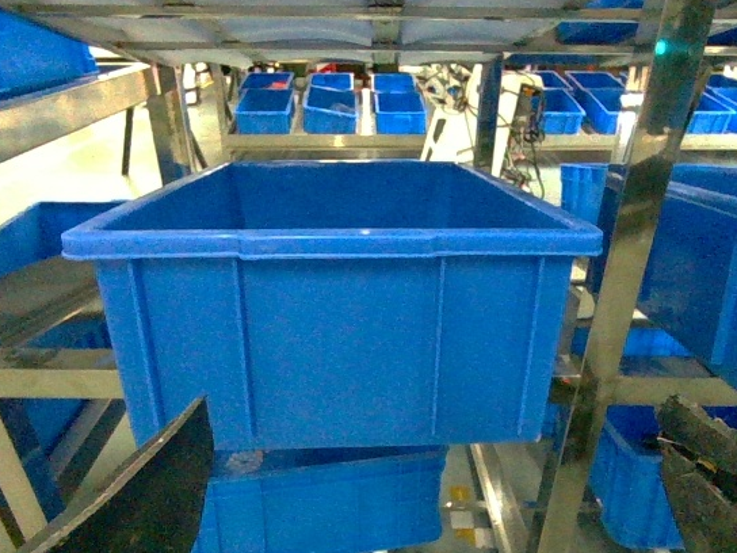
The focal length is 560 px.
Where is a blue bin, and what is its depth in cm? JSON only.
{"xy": [328, 313], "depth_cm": 36.7}
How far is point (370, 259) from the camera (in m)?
0.352
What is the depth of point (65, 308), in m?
0.746
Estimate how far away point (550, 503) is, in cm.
65.3
